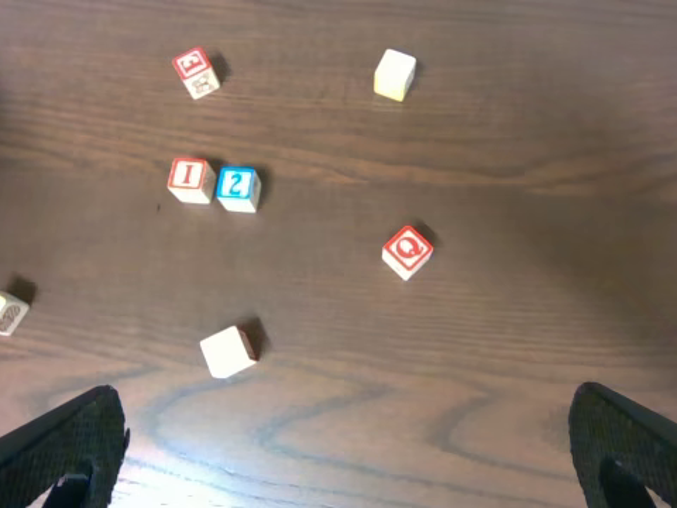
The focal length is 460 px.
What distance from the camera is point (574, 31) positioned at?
1.503 ft

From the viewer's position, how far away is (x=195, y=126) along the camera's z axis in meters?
0.452

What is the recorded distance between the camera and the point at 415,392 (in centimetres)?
36.9

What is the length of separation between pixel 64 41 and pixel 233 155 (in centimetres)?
24.6

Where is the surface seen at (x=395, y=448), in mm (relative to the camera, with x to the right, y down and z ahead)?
(45, 152, 358)

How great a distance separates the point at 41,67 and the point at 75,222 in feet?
0.630

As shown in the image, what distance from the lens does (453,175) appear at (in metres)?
0.421

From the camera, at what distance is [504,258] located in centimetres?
39.6

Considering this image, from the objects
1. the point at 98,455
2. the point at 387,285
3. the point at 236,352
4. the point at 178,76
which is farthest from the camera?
the point at 178,76

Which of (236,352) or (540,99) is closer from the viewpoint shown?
(236,352)

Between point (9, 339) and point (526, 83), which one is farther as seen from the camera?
point (526, 83)

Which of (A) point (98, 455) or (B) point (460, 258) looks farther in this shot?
(B) point (460, 258)

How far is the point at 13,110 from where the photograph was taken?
472mm

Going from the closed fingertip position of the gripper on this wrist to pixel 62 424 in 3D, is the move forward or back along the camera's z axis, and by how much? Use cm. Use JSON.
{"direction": "back", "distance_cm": 1.9}

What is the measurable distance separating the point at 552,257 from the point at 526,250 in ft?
0.072

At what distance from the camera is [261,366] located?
38.3 centimetres

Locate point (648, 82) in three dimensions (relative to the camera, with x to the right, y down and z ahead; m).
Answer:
(0.300, -0.166, 0.437)

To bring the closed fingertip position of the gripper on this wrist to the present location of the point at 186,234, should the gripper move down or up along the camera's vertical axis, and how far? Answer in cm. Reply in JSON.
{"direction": "up", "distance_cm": 5.2}

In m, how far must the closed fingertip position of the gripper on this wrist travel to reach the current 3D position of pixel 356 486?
0.295

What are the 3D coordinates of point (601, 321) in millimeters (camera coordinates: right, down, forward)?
(218, 55, 376)

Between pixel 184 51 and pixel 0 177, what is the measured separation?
0.222 m

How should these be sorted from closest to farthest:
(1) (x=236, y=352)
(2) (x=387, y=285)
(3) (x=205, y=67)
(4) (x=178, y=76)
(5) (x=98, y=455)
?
(5) (x=98, y=455) → (1) (x=236, y=352) → (2) (x=387, y=285) → (3) (x=205, y=67) → (4) (x=178, y=76)

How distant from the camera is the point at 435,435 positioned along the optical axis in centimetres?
35.9

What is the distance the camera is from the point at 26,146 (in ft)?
1.503

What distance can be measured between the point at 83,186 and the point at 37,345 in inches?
5.96

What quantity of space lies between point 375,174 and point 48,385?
34.0 cm

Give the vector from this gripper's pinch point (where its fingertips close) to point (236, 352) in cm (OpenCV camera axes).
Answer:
(-8.0, 4.2, 26.3)
